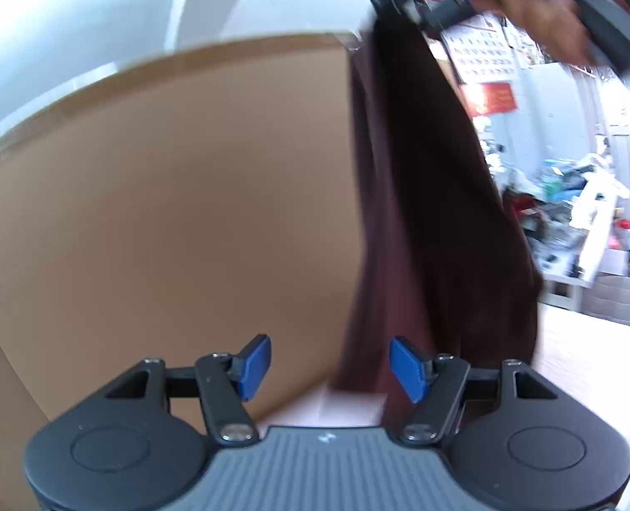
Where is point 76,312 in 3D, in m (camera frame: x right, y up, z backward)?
(-0.272, -0.061, -0.273)

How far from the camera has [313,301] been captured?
1.407 feet

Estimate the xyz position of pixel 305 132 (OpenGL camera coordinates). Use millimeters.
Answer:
(-14, 159, -382)

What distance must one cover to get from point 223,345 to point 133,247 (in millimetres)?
165

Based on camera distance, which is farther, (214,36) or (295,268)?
(214,36)

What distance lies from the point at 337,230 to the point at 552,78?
3.520ft

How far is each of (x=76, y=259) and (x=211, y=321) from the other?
0.182 m

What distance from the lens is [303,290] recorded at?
416 mm

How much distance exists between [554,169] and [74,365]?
1.169m

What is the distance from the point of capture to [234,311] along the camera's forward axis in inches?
14.70

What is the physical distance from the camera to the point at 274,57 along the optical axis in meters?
0.356

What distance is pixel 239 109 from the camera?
0.342 metres

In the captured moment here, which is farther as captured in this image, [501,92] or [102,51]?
[102,51]

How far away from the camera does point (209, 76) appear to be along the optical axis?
32.2 cm

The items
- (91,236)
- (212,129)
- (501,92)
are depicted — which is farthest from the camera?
(501,92)

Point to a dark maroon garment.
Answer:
(437, 221)

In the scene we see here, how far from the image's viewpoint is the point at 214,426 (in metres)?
0.062

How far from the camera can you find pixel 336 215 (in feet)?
1.383
